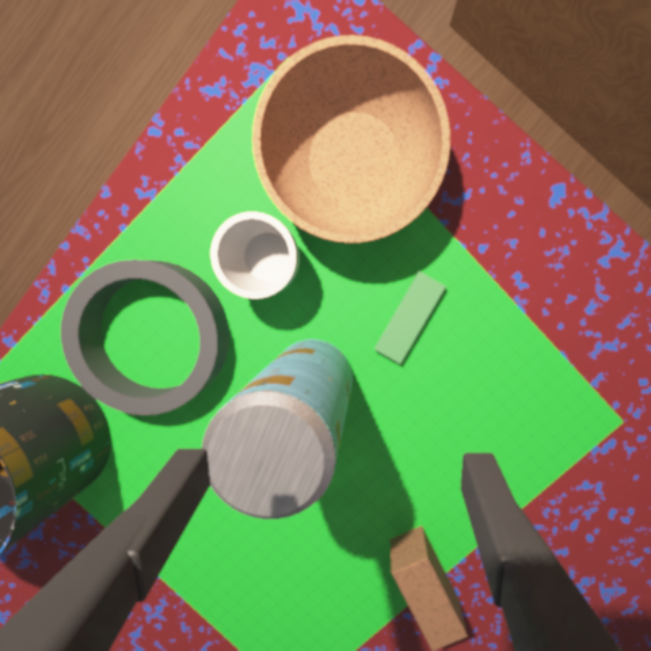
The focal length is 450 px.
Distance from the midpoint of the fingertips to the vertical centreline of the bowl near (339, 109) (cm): 12
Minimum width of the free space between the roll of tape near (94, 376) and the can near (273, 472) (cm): 3
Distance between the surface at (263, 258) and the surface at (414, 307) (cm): 10
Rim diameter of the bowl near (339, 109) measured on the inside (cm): 10
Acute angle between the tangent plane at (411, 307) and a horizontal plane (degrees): 0
